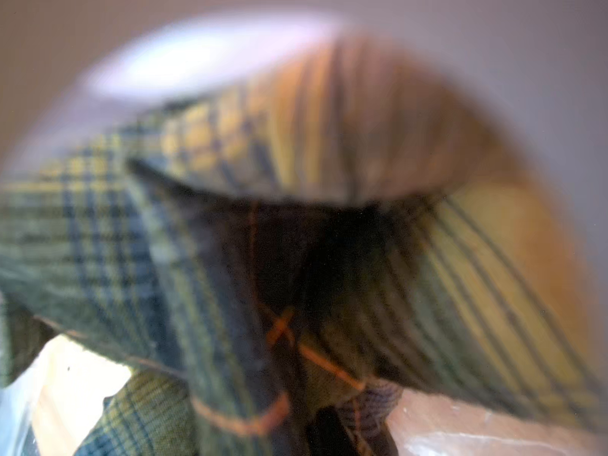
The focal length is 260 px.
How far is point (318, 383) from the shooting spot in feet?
0.225

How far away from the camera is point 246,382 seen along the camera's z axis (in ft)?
0.169

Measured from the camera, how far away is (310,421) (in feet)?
0.218

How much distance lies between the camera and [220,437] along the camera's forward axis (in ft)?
0.166

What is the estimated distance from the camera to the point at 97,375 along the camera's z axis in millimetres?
217

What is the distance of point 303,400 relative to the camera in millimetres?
70

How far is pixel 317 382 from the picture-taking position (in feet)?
0.226

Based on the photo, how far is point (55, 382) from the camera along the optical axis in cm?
22.5

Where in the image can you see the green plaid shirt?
[194, 257]
